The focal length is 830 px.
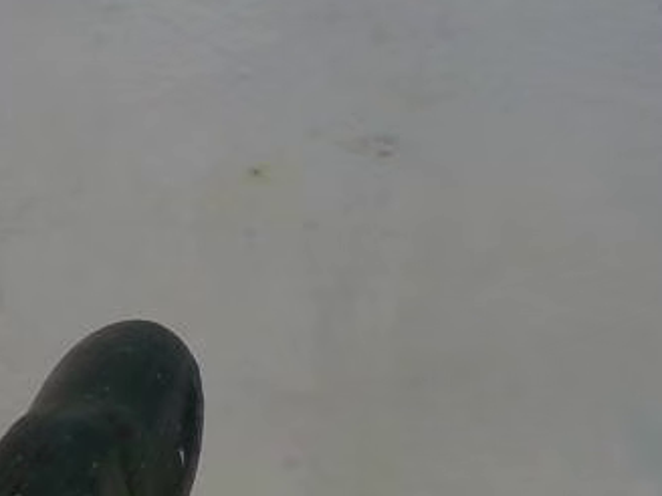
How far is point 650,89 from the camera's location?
1.429 ft

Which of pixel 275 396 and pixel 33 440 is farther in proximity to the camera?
pixel 275 396

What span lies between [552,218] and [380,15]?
152 millimetres

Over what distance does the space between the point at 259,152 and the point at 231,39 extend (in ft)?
0.21

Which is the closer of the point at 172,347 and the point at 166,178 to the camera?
the point at 172,347

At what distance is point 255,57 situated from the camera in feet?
1.51

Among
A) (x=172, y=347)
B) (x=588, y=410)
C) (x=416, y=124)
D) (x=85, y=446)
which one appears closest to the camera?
(x=85, y=446)

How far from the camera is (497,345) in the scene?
1.743 feet

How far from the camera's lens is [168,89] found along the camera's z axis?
0.48m

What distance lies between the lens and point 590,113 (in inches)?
17.62

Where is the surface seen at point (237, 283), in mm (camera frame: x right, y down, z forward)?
(-59, 23, 537)

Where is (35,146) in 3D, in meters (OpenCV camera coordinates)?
(-0.172, -0.058, 0.509)

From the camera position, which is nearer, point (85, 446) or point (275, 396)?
point (85, 446)

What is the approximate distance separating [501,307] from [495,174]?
0.299 ft

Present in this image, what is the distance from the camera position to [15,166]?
0.52 metres

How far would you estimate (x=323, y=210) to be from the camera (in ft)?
1.65

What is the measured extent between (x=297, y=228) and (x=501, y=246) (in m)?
0.12

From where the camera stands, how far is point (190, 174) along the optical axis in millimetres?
502

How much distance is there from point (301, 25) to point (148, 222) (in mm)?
159

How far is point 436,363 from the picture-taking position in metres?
0.54

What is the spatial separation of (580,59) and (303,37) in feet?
0.48

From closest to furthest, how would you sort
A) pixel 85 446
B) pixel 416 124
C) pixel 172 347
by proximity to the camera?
pixel 85 446 → pixel 172 347 → pixel 416 124

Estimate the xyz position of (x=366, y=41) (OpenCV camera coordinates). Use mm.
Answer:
(20, -108, 448)
